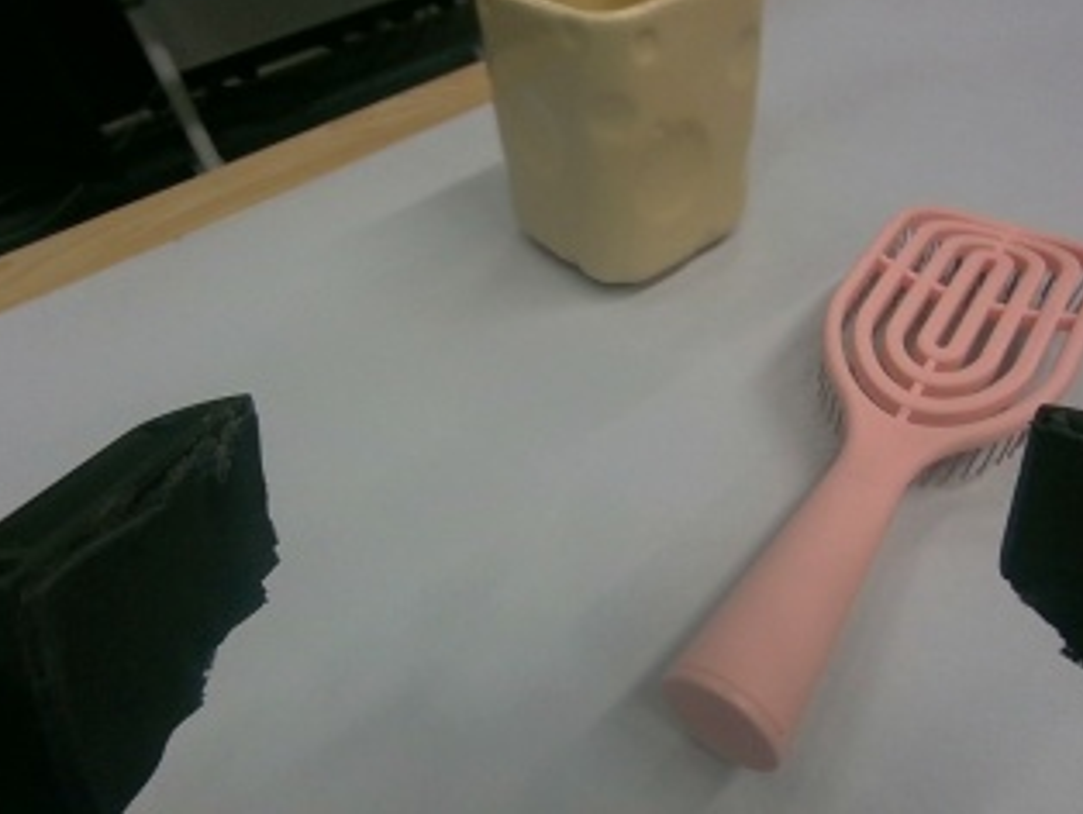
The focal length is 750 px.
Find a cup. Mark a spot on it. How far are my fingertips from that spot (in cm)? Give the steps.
Where the fingertips would meet: pixel (629, 450), depth ≈ 11.4 cm
Cup: pixel (622, 63), depth ≈ 23.7 cm
Ahead = object depth − fingertip depth = 23.7 − 11.4 = 12.3 cm
Right of the fingertips ≈ 0.8 cm
Down from the fingertips ≈ -11.5 cm
Total distance = √(ahead² + right² + down²) = √(12.3² + 0.8² + (-11.5)²) = 16.9 cm
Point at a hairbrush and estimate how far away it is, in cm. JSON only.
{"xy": [970, 301], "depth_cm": 24.7}
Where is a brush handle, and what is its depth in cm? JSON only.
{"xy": [750, 663], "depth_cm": 16.3}
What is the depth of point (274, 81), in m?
1.949
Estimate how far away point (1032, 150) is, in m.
0.350
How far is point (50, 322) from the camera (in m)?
0.338
